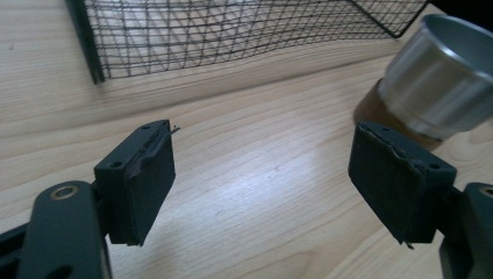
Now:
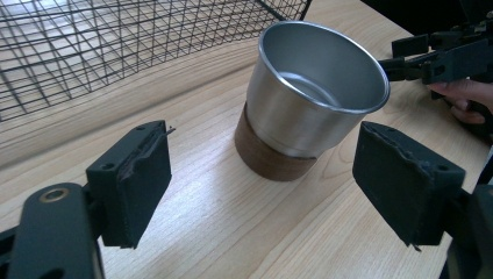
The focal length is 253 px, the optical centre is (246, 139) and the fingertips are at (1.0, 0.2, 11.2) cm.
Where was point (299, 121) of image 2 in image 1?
[448, 93]
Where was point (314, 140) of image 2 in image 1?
[453, 116]
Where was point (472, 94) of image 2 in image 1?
out of view
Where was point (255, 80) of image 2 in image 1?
[411, 54]
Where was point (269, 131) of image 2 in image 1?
[407, 105]
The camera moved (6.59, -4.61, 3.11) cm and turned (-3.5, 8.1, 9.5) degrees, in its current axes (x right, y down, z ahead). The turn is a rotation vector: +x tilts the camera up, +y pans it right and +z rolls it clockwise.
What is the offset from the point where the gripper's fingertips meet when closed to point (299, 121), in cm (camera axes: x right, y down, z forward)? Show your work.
Match in image 1: (448, 93)
Lens distortion: small
Without the rotation = (448, 93) rotated by (3.5, -8.1, -9.5) degrees = (387, 54)
Disparity in x = 387 − 299 = 88 px
Pixels from centre = 387 − 246 = 141 px
Depth = (focal length × move right − pixels from centre × move ahead) / disparity = (253 × 6.59 − 141 × 3.11) / 88 = (1667.27 − 438.51) / 88 = 1228.76 / 88 = 14.0 cm
Right of the camera = (x − centre x) × depth / focal length = (299 − 246) × 14.0 / 253 = 2.9 cm
Down from the camera = (y − centre y) × depth / focal length = (121 − 139) × 14.0 / 253 = -1.0 cm
Offset = (right, down, depth) − fingertips = (2.9, -1.0, 14.0) − (1.0, 0.2, 11.2) = (1.9, -1.2, 2.8) cm
Between the fingers? no
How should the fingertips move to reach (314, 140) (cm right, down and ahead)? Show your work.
Match in image 1: (453, 116)
Lens distortion: small
Without the rotation = (453, 116) rotated by (3.5, -8.1, -9.5) degrees = (394, 75)
Disparity in x = 394 − 314 = 80 px
Pixels from centre = 394 − 246 = 148 px
Depth = (focal length × move right − pixels from centre × move ahead) / disparity = (253 × 6.59 − 148 × 3.11) / 80 = (1667.27 − 460.28) / 80 = 1206.99 / 80 = 15.1 cm
Right of the camera = (x − centre x) × depth / focal length = (314 − 246) × 15.1 / 253 = 4.1 cm
Down from the camera = (y − centre y) × depth / focal length = (140 − 139) × 15.1 / 253 = 0.1 cm
Offset = (right, down, depth) − fingertips = (4.1, 0.1, 15.1) − (1.0, 0.2, 11.2) = (3.1, -0.1, 3.9) cm
Between the fingers? no
